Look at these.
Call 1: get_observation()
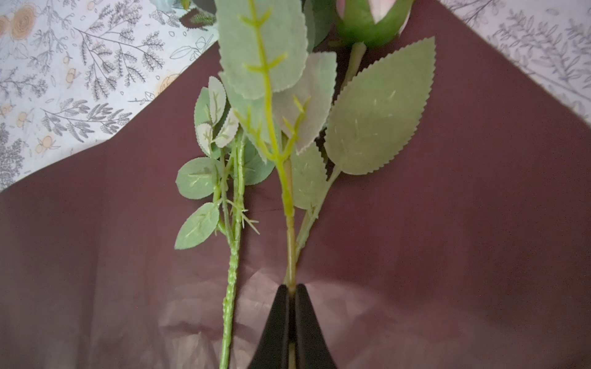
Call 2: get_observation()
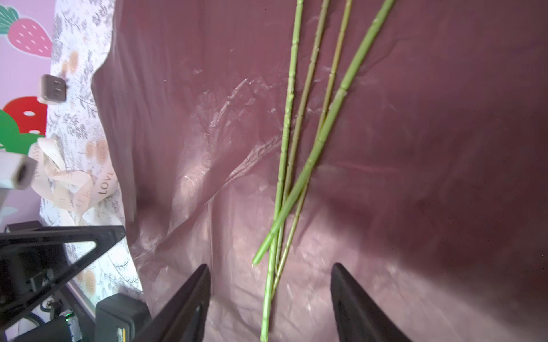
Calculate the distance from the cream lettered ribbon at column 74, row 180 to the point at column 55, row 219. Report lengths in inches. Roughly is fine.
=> That's roughly 5 inches.
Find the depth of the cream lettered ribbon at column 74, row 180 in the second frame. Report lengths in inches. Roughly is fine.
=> The cream lettered ribbon at column 74, row 180 in the second frame sits about 13 inches away.
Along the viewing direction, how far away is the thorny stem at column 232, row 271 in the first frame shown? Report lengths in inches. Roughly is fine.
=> Looks like 5 inches.
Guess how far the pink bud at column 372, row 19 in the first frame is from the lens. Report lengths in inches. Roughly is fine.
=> About 4 inches from the camera.
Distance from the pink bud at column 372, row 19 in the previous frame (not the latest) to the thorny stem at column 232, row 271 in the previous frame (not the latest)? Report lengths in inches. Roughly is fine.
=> 6 inches or so.
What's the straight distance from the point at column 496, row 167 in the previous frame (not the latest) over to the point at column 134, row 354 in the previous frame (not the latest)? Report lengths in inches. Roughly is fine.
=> I'd say 10 inches.
